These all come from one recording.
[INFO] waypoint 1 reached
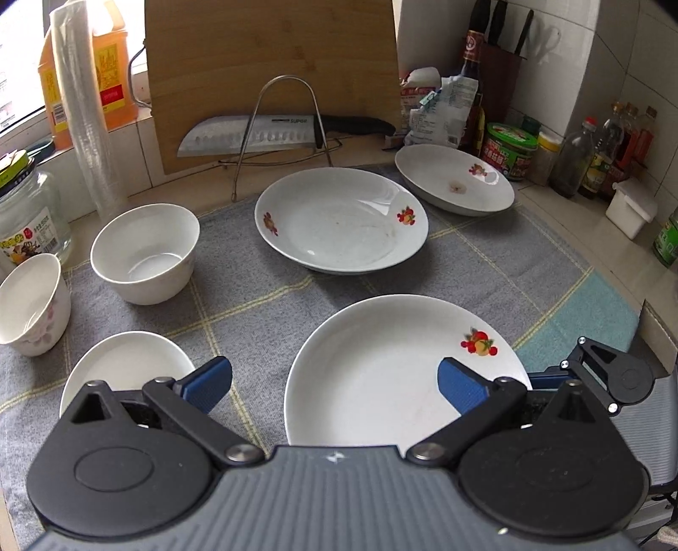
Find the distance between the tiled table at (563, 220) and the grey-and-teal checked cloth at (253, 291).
19.7 inches or so.
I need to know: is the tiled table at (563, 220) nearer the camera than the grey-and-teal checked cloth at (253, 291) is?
No.
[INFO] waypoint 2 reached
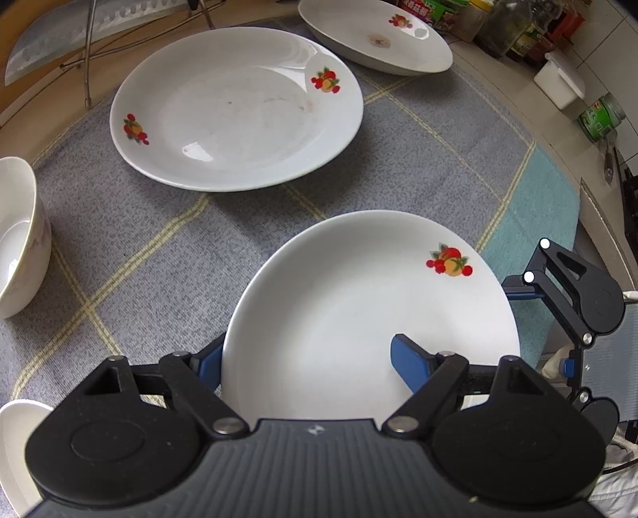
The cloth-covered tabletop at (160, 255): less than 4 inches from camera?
No.
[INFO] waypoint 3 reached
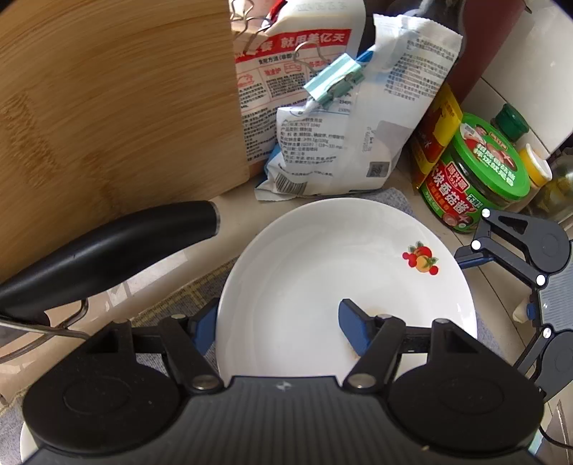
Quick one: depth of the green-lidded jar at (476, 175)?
6.6 inches.
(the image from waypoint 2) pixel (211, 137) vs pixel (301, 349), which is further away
Pixel (211, 137), it's more distant.
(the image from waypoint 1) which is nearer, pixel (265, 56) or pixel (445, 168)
Pixel (265, 56), it seems.
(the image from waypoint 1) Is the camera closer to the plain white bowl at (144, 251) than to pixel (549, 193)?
Yes.
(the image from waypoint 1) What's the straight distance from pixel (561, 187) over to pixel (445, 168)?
The distance is about 10.6 inches.
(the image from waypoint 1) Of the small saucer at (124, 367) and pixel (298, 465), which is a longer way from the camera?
It would be the small saucer at (124, 367).
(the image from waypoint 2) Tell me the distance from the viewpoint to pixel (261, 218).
The depth is 7.1 inches.
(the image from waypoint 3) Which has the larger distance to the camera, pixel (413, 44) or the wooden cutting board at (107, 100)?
It's pixel (413, 44).
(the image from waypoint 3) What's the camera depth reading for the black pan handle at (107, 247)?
Maybe 3.7 inches.
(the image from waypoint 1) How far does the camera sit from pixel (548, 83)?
Roughly 16.5 inches from the viewpoint.
